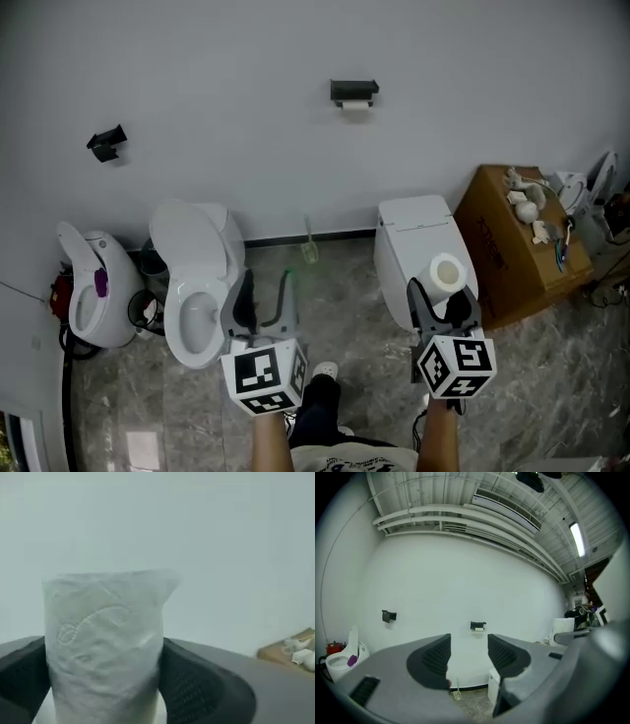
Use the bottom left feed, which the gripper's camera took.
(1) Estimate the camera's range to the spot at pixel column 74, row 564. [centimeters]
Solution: Roughly 86.7 centimeters from the viewpoint.
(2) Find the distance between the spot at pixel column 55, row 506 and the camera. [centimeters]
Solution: I'd say 79.7 centimeters.
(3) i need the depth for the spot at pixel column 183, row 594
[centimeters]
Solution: Around 102.0 centimeters.
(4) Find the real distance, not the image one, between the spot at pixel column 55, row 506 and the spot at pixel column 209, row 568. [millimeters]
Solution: Straight line: 1073 millimeters.
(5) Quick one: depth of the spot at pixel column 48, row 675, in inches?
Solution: About 3.1 inches from the camera.
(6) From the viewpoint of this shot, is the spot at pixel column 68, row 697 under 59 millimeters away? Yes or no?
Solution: no
